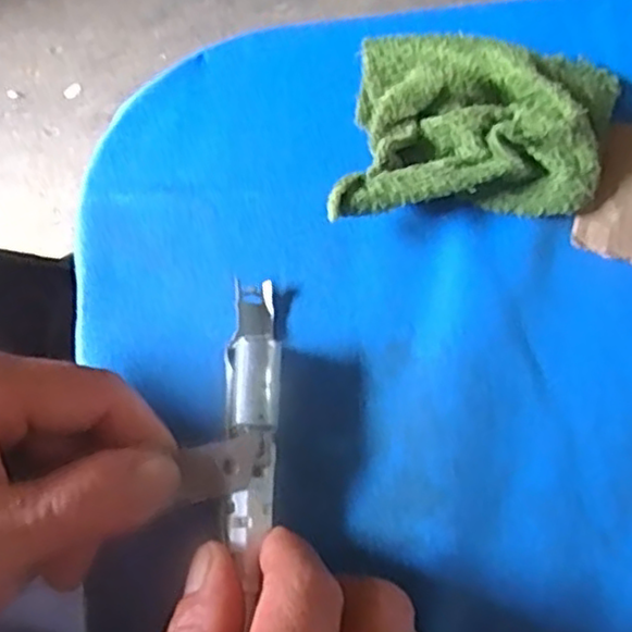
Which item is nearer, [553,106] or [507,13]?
[553,106]

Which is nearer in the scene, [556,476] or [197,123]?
[556,476]

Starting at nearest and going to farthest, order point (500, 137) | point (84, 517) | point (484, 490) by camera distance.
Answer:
point (84, 517) < point (484, 490) < point (500, 137)

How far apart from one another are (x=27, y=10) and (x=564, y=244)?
3.962 feet

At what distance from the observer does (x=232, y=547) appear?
0.809ft

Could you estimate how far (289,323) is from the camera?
29.7cm

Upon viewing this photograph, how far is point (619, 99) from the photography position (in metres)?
0.335

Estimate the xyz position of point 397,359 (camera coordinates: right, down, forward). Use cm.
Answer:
(3.1, 1.7, 28.9)

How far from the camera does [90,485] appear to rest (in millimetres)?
233

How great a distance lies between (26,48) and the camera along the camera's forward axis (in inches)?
48.03

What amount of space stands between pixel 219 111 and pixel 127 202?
2.42 inches

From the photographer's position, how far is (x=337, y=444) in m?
0.276

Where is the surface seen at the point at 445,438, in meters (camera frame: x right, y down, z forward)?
(0.047, 0.044, 0.274)

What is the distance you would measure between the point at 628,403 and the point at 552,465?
0.131 ft

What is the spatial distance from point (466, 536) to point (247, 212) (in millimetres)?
156

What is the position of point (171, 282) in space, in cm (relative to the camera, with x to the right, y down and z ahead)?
(-5.8, -1.4, 30.5)

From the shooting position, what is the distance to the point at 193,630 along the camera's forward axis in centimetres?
22.1

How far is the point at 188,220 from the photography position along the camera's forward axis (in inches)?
12.61

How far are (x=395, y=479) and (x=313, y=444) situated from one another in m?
0.032

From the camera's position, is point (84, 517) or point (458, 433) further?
point (458, 433)

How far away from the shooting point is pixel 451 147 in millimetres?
315

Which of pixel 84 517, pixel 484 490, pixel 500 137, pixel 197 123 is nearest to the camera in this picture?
pixel 84 517

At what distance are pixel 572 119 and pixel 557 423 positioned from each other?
12.1cm
